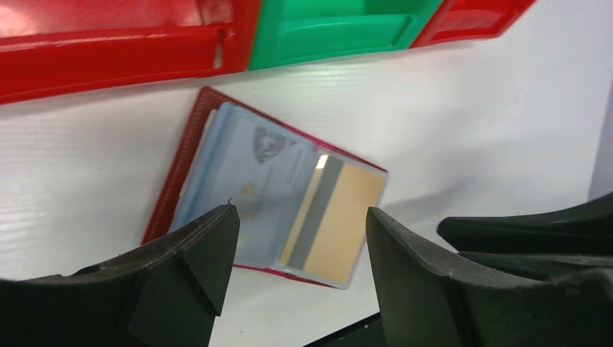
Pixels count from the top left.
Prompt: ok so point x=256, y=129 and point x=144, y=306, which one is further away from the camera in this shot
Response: Point x=256, y=129 lies farther out.

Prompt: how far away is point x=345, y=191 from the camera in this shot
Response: Somewhere near 9.6 inches.

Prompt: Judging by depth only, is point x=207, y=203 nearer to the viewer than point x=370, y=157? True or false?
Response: True

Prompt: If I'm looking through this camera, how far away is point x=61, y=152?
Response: Roughly 6.0 inches.

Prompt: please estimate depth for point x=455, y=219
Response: 8.1 inches from the camera.

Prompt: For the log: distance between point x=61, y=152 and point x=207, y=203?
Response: That's roughly 3.0 inches.

